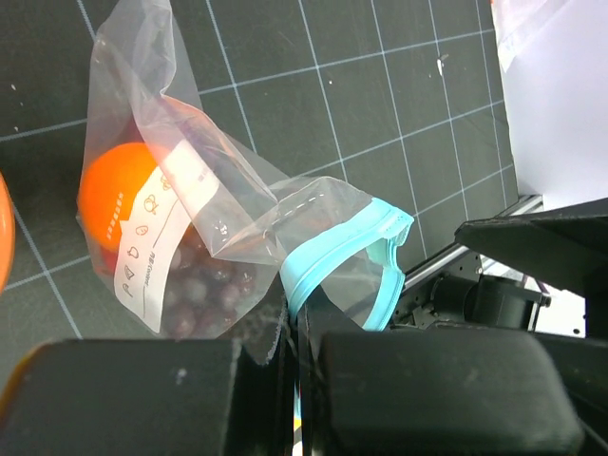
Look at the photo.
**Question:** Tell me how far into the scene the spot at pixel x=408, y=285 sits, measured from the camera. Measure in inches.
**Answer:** 20.4 in

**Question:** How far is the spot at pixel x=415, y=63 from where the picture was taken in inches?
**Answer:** 19.5 in

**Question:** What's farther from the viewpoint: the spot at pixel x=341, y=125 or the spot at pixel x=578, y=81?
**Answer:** the spot at pixel x=578, y=81

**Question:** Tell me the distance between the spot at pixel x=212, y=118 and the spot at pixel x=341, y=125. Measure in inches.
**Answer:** 6.2 in

